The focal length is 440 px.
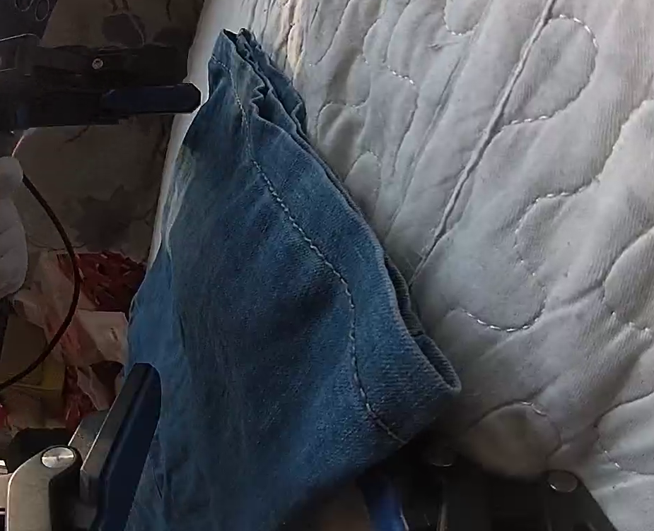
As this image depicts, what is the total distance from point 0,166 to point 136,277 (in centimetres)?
67.4

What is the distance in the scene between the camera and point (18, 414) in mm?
1047

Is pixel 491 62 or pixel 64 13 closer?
pixel 491 62

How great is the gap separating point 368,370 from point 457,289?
0.072 ft

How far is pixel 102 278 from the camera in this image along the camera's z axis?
0.809 meters

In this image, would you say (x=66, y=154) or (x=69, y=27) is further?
(x=66, y=154)

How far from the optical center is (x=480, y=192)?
0.072 meters

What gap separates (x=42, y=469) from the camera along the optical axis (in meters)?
0.069

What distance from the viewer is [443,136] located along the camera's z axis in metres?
0.081

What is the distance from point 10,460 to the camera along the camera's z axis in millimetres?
827

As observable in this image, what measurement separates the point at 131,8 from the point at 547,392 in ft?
1.643

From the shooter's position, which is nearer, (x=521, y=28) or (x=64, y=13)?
(x=521, y=28)

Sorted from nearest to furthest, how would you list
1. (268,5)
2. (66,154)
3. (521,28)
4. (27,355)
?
(521,28), (268,5), (66,154), (27,355)

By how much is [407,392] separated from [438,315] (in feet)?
0.055

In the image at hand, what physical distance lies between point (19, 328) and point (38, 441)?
38.5 centimetres

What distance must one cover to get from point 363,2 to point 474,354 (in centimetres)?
9.3

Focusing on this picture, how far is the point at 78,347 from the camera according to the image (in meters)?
0.934

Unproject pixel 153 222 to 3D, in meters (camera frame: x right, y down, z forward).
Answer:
(-0.258, -0.064, 0.611)

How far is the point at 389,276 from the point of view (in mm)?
86

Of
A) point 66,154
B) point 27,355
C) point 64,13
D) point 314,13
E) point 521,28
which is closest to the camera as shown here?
point 521,28

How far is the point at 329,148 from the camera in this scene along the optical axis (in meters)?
0.122

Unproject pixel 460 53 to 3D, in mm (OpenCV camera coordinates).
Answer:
(27, -40, 74)

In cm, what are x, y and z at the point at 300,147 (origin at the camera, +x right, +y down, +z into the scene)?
(-0.7, -3.4, 12.4)
